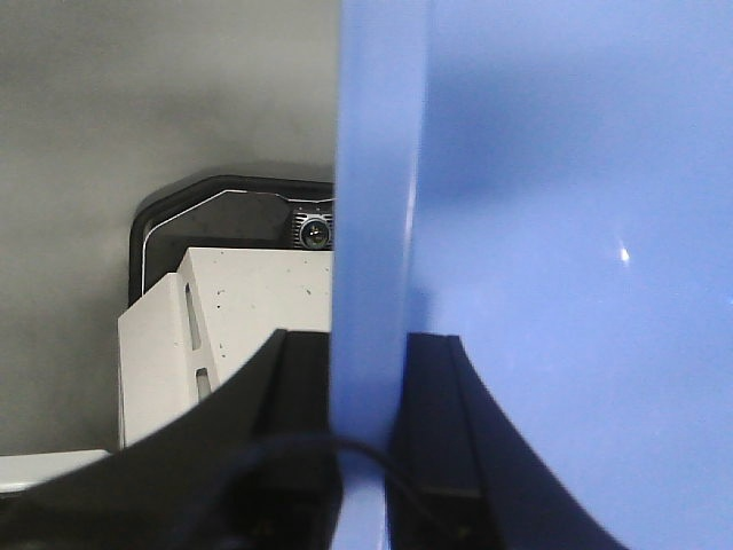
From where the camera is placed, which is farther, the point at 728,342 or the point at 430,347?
the point at 728,342

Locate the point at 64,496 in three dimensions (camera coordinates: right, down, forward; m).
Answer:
(-0.032, 0.027, 0.063)

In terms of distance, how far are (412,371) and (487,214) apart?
57 mm

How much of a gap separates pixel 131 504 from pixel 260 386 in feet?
0.104

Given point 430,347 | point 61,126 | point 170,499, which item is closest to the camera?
point 170,499

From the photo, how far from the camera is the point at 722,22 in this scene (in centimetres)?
15.1

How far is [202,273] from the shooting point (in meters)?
0.806

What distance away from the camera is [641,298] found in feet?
0.497

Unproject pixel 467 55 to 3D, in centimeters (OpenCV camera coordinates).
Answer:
(3.0, -5.1, 15.0)

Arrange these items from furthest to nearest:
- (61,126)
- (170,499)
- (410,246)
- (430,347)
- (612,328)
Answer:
(61,126)
(612,328)
(430,347)
(410,246)
(170,499)

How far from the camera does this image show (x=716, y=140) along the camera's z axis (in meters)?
0.160

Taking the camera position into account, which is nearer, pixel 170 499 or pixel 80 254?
pixel 170 499

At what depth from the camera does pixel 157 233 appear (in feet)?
2.878

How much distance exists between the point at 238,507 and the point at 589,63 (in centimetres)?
12.4

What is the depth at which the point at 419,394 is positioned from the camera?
0.092 meters

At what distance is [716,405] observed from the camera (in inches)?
7.19

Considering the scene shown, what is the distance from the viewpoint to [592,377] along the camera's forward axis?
16.0cm

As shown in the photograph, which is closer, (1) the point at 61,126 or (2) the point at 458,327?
(2) the point at 458,327

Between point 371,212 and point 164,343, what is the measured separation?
2.502ft

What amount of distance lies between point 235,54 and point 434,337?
1037mm

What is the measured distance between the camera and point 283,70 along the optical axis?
3.370 ft

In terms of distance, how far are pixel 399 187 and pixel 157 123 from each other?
90.6 cm

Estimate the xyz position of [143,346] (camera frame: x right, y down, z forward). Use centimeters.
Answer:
(-30.5, 14.1, 83.1)
